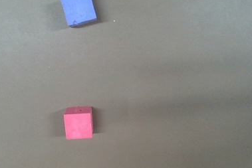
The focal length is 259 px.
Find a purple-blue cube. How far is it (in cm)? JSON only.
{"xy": [78, 8], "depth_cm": 52.5}
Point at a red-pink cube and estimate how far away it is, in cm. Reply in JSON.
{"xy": [78, 122], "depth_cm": 57.7}
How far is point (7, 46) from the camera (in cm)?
59.7
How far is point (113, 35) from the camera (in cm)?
59.3
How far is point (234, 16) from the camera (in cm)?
58.5
